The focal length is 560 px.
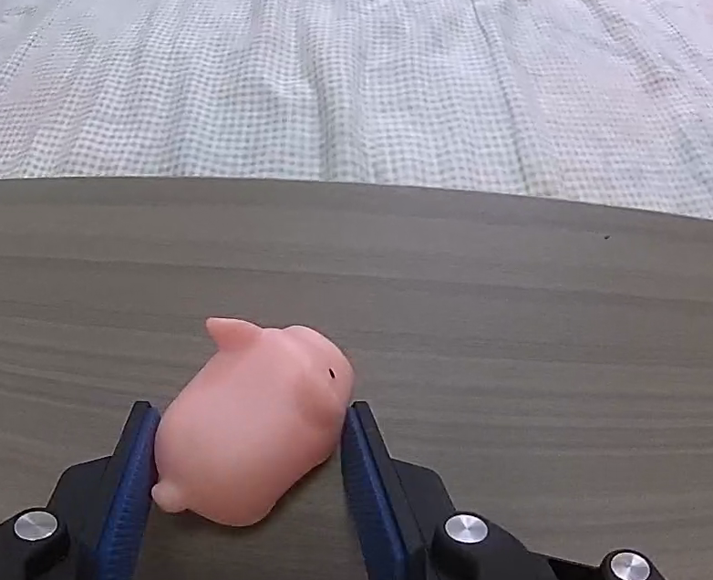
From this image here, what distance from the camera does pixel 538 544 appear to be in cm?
11.5

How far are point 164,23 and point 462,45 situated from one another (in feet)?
0.796

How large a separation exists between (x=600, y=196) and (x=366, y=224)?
208 mm

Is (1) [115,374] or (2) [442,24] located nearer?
(1) [115,374]

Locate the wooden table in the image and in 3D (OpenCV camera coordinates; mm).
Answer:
[519, 366], at (43, 19, 140)

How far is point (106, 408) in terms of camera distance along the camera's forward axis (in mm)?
131

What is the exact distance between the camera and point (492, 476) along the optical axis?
0.408 ft

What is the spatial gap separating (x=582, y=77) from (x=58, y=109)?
15.19 inches

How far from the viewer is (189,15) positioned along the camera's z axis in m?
0.418

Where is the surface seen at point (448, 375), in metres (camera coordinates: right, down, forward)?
(0.023, 0.021, 0.139)

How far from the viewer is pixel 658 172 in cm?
32.4

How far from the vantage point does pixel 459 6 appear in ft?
1.406

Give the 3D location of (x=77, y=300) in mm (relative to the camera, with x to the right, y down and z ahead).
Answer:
(-80, 3, 148)

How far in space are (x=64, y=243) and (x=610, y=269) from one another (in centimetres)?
17.0

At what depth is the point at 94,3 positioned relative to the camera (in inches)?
17.61

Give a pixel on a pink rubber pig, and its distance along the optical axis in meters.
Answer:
[261, 438], 0.105 meters

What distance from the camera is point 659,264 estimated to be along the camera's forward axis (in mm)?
160

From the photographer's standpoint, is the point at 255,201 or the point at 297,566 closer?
the point at 297,566

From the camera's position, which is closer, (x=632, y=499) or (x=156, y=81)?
(x=632, y=499)
